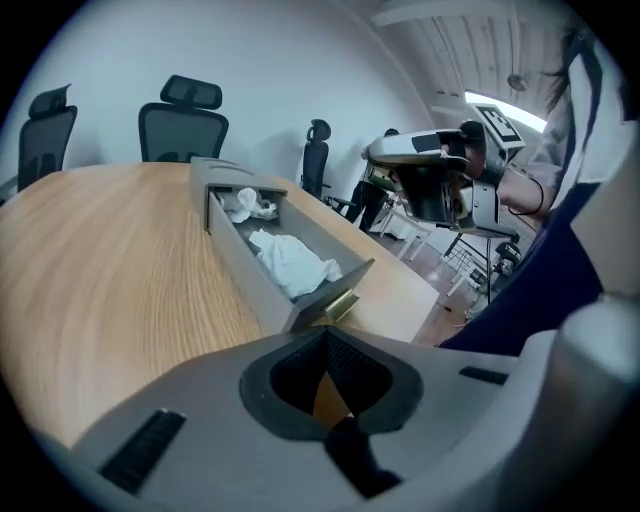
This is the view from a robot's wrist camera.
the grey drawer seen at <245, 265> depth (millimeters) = 111
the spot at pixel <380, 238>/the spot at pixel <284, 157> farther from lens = spot at pixel <380, 238>
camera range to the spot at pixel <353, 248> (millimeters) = 303
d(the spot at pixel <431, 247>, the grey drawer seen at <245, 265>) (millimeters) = 5396
